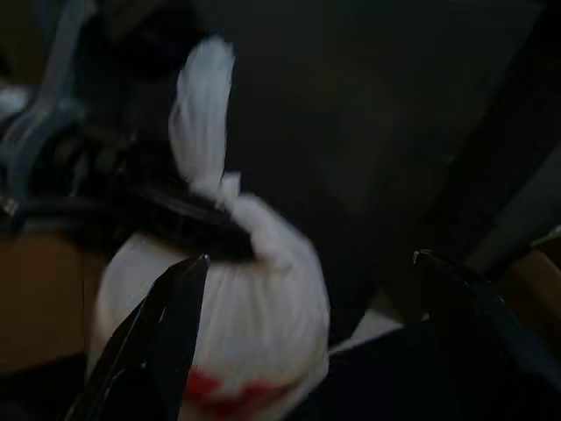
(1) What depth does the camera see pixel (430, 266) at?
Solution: 0.106 m.
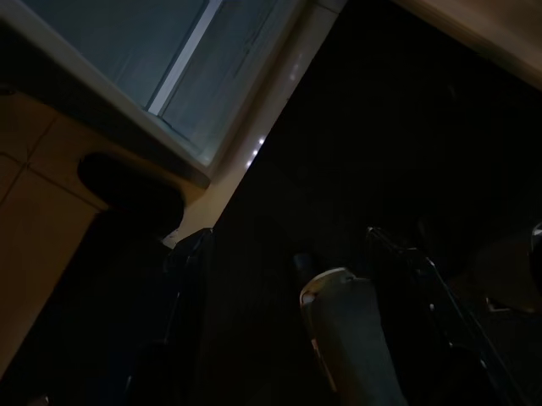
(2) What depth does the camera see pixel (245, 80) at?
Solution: 0.629 m.
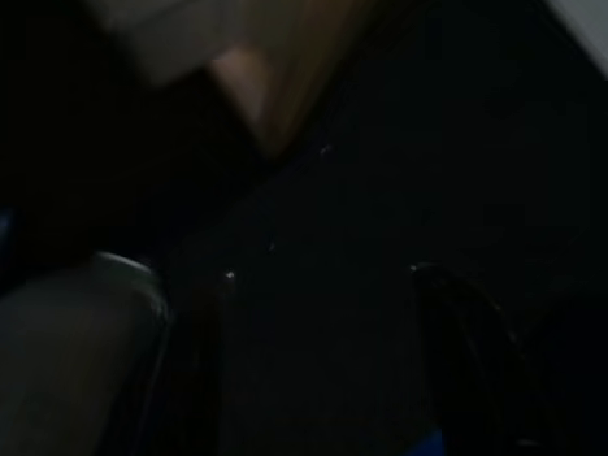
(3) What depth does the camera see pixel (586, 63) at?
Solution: 0.747 m.
